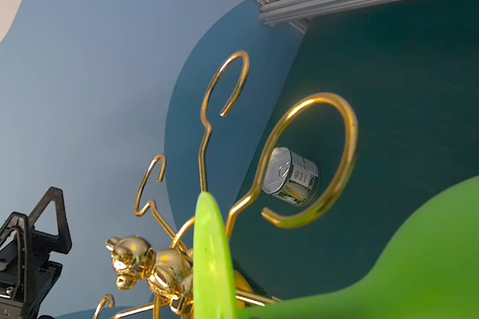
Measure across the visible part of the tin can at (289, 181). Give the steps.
Real size ≈ 6.8 cm
Endpoints: (282, 199), (301, 156)
Apparent size = √((301 - 282)² + (199 - 156)²) = 47 px
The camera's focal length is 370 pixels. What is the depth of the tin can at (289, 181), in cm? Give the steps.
Depth = focal length × real size / apparent size = 370 × 6.8 / 47 = 53.5 cm
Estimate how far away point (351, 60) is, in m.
0.633
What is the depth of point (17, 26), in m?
0.652
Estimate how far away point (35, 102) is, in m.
0.679
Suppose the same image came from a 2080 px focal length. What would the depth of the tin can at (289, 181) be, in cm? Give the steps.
Depth = focal length × real size / apparent size = 2080 × 6.8 / 47 = 300.9 cm
